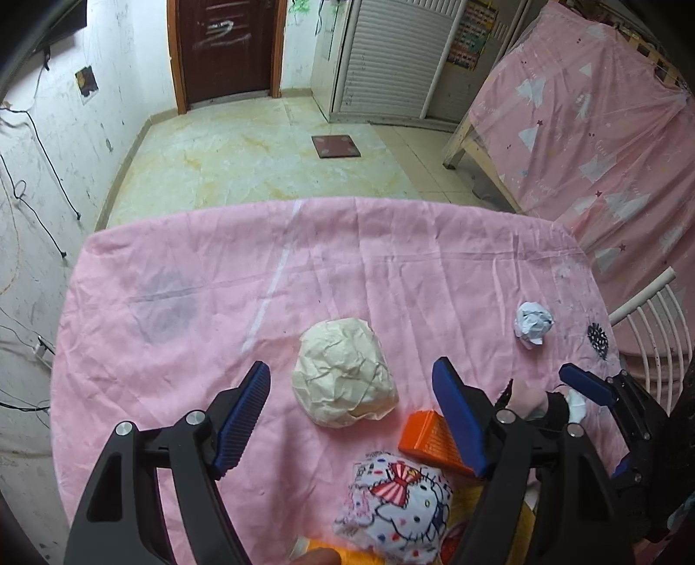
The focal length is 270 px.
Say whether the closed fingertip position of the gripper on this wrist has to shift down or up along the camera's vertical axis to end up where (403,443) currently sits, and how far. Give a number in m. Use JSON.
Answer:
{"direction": "down", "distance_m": 0.046}

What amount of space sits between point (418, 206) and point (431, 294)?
78mm

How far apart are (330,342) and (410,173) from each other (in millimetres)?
1596

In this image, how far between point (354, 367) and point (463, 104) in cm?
249.0

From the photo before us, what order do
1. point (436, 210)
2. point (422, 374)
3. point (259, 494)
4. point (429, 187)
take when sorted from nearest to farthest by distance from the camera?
point (259, 494) < point (422, 374) < point (436, 210) < point (429, 187)

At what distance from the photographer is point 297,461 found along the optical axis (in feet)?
0.40

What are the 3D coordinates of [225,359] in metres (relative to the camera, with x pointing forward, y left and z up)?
(0.139, 0.071, -0.036)

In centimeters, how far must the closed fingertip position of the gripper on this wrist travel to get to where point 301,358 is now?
2.4

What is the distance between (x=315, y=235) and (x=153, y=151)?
1969 mm

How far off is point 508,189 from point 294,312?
1.46 metres

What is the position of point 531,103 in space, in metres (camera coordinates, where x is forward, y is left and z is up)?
(0.839, -0.920, 0.978)

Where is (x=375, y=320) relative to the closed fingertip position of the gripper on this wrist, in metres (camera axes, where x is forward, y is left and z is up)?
(0.038, -0.017, 0.020)

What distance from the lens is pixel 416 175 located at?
1.48 m

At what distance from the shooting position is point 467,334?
17.6 cm

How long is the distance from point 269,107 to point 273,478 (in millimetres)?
2276

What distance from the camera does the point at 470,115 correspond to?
1203 mm

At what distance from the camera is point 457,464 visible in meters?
0.11

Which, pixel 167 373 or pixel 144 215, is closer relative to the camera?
pixel 167 373

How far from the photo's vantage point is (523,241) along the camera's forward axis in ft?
0.73

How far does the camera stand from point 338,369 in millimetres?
119

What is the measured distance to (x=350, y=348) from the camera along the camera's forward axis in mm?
122

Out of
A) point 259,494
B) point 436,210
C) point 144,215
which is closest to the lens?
point 259,494

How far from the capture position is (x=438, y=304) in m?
0.18

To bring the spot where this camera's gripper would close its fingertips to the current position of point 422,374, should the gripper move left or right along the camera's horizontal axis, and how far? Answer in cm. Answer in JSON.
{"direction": "right", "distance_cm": 4.6}

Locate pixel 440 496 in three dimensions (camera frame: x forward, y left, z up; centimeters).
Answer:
(9.8, -4.4, -9.8)

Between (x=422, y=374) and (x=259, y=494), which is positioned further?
(x=422, y=374)

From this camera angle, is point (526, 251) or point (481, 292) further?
point (526, 251)
